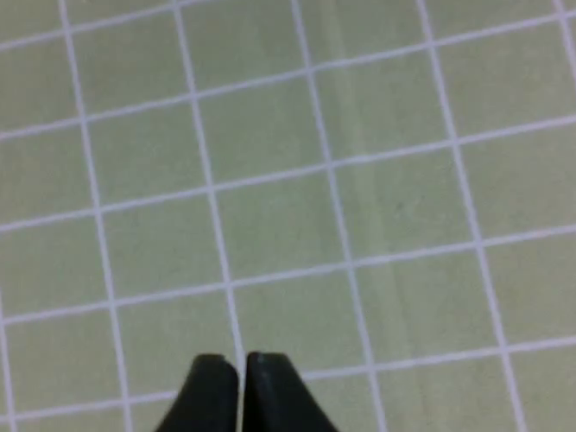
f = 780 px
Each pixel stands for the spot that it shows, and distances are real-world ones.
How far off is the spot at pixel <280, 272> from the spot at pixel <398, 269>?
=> 4.4 centimeters.
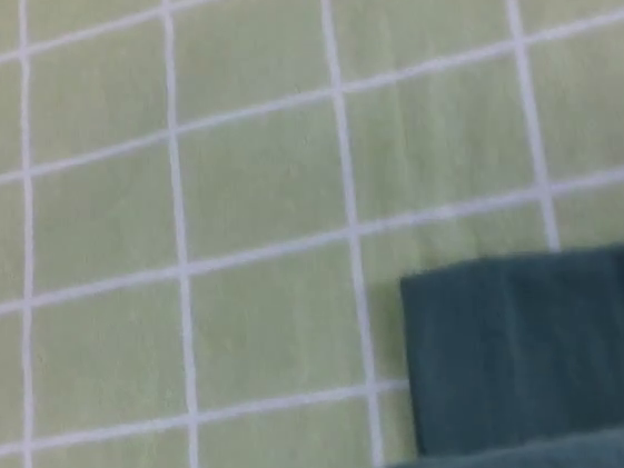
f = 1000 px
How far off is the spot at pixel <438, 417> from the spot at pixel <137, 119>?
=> 12.1 centimeters.
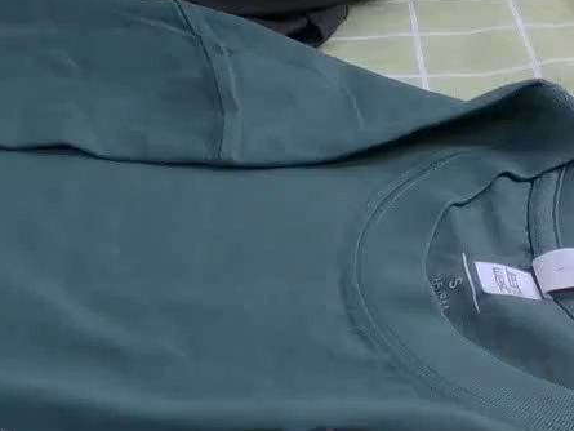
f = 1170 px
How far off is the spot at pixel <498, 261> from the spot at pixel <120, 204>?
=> 13.7 centimeters.
